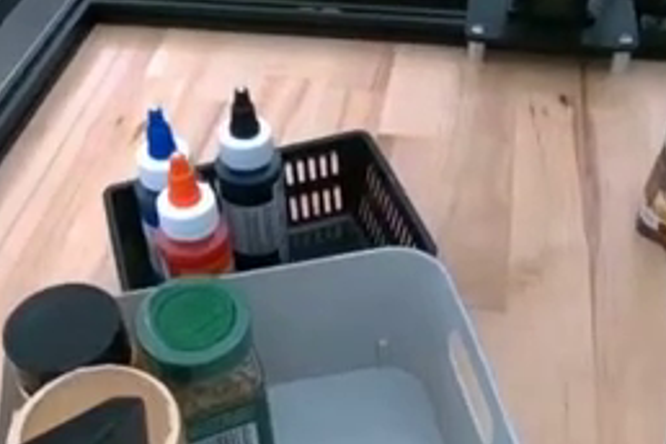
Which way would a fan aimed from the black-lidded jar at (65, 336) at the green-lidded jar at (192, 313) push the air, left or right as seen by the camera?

Right.

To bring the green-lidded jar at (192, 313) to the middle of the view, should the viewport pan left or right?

Left.

